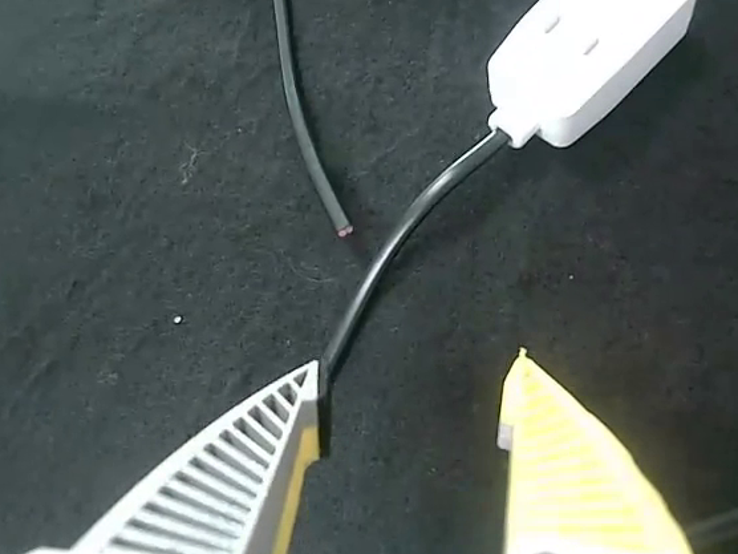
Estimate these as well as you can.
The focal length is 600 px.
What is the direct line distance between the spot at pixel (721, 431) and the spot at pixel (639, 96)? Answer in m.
about 0.086 metres

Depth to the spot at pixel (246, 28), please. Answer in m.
about 0.205 metres

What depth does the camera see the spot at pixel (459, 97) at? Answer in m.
about 0.176 metres

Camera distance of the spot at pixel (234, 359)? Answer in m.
about 0.170 metres

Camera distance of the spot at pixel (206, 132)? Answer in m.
about 0.196 metres

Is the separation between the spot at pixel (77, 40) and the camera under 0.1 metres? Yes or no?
no

